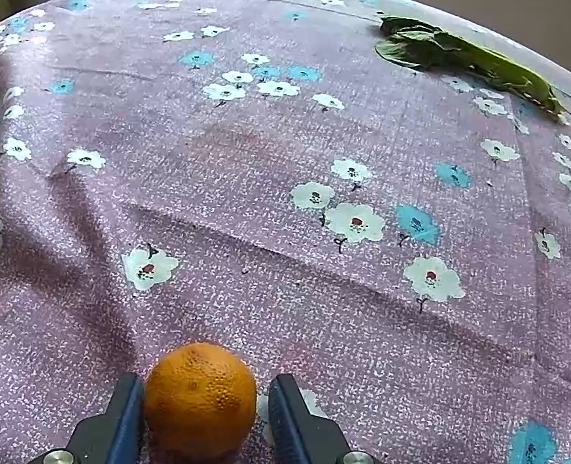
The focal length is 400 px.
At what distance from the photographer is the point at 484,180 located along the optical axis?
0.702 ft

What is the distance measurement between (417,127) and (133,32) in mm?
268

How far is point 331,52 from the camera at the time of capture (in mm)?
308

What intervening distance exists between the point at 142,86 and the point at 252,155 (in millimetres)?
113

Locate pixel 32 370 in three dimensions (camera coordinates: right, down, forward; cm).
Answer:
(-9.0, 4.9, 11.8)

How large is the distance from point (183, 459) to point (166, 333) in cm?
4.6

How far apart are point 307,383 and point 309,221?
7.4cm

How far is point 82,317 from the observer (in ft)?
0.435

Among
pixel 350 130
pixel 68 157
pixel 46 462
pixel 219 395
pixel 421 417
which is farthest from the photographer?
pixel 350 130

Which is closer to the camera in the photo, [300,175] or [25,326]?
[25,326]

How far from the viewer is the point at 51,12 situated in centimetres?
38.1

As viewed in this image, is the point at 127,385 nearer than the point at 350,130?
Yes

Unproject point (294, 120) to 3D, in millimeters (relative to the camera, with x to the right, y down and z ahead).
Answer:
(7, -65, 231)

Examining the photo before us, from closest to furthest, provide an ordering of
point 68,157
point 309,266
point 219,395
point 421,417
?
point 219,395 < point 421,417 < point 309,266 < point 68,157

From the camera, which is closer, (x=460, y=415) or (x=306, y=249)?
(x=460, y=415)

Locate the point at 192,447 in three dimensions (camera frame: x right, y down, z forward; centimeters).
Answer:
(-2.4, 5.9, 9.6)

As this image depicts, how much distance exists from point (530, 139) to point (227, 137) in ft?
0.727

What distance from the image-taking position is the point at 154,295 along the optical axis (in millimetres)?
144

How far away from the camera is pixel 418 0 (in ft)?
3.099

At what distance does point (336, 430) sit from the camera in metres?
0.089

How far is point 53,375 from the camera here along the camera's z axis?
118 mm

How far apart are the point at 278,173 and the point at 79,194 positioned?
0.095 metres

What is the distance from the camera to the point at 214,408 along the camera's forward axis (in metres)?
0.096
